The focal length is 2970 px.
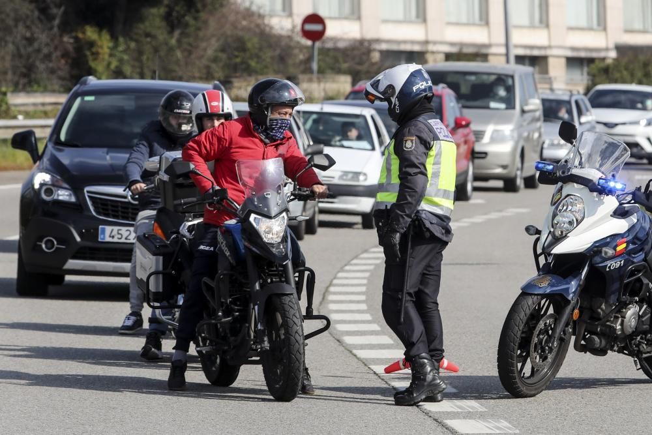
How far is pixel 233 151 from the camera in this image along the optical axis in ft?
55.4

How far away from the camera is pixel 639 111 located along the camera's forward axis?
2628 inches

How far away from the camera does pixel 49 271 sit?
2525 cm

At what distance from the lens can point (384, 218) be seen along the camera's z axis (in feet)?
53.5

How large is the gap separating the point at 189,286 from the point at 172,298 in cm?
208

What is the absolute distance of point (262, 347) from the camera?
1596 centimetres

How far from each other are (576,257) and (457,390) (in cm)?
120

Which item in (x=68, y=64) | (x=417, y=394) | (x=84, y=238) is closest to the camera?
(x=417, y=394)

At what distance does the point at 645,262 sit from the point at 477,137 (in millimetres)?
35315

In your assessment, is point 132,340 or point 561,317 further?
point 132,340

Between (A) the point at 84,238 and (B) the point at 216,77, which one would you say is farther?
(B) the point at 216,77

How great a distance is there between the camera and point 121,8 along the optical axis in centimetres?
7619

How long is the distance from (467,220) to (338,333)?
2095cm

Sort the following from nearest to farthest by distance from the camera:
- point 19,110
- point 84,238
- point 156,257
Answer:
1. point 156,257
2. point 84,238
3. point 19,110

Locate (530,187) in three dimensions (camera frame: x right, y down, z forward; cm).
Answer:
(402, -59, 5837)

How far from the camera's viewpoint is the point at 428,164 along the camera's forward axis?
643 inches

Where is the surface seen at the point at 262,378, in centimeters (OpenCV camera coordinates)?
(-39, 99, 1828)

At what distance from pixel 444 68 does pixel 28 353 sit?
35.2 meters

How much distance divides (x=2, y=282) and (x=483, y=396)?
465 inches

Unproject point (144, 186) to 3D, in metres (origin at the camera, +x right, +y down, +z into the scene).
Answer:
(-1.23, -0.21, 20.05)

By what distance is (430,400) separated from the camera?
16375 mm

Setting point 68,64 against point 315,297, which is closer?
point 315,297

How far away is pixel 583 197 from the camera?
16.5 meters
